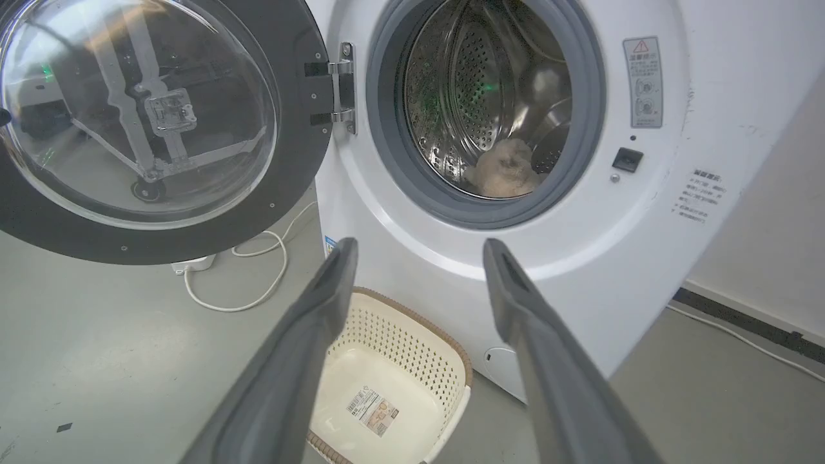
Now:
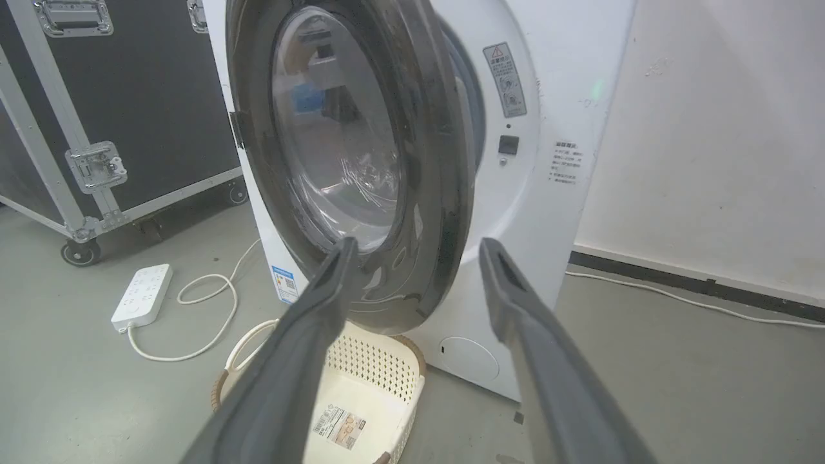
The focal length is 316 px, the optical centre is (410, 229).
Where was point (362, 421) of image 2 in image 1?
[395, 410]
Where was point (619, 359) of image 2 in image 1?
[675, 401]
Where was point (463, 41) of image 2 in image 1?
[598, 27]
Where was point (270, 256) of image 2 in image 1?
[322, 223]
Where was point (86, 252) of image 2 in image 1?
[153, 191]
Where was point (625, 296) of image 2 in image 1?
[692, 331]
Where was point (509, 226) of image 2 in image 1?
[605, 252]
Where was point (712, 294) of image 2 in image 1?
[794, 348]
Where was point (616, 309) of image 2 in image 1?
[680, 344]
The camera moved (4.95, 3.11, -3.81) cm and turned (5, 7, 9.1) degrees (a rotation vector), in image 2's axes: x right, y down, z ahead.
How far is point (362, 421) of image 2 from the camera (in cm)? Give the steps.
Match in image 1: (395, 410)
Lens distortion: small
With the camera's turn undone = (395, 410) rotated by (-5, -7, -9.1) degrees = (387, 454)
Shift in y = 454 − 421 = 33 px
Pixels from centre = 454 − 229 = 225 px
Depth = (focal length × move down − pixels from centre × move ahead) ÷ shift = (316 × 3.11 − 225 × (-3.81)) ÷ 33 = (982.76 − (-857.25)) ÷ 33 = 1840.01 ÷ 33 = 55.8 cm
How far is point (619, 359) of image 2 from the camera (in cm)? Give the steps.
Match in image 1: (675, 401)
Lens distortion: too large to triangulate
Depth by eye ≈ 67.5 cm
